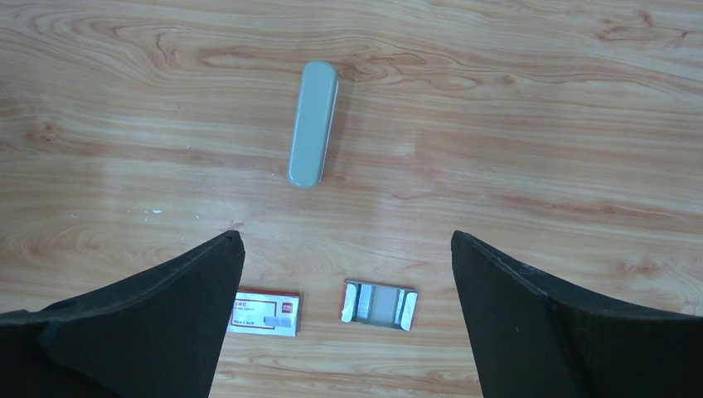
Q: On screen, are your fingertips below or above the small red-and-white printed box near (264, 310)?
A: above
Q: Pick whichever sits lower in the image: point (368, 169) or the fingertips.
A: the fingertips
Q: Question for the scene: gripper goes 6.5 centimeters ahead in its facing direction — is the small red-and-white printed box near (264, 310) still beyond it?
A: no
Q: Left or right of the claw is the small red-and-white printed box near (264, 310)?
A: left
